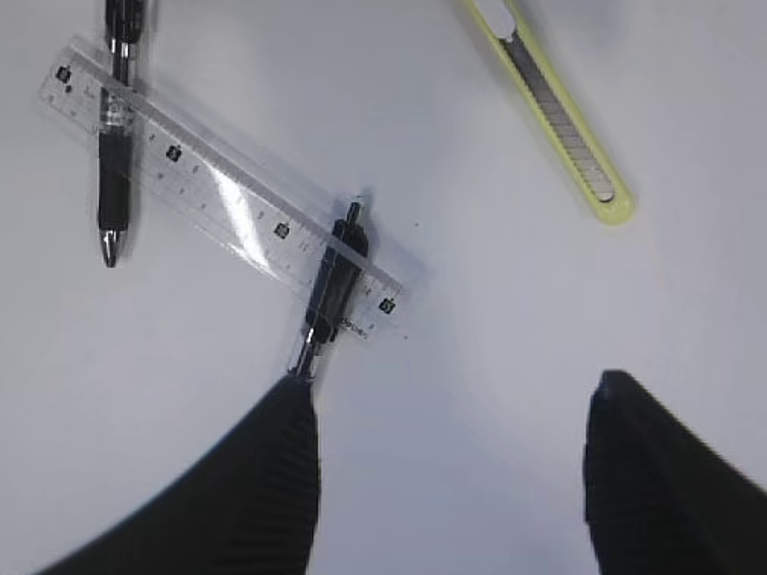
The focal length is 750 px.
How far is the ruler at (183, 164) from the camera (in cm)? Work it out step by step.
Actual span ≈ 15.9 cm
Endpoints: (52, 69), (393, 317)
Apparent span = √((393 - 52)² + (317 - 69)²) = 422 px
Distance = focal length × actual span / apparent span = 750 × 15.9 / 422 = 28.3 cm
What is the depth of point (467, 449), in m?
0.311
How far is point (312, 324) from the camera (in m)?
0.295
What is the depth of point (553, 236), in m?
0.290
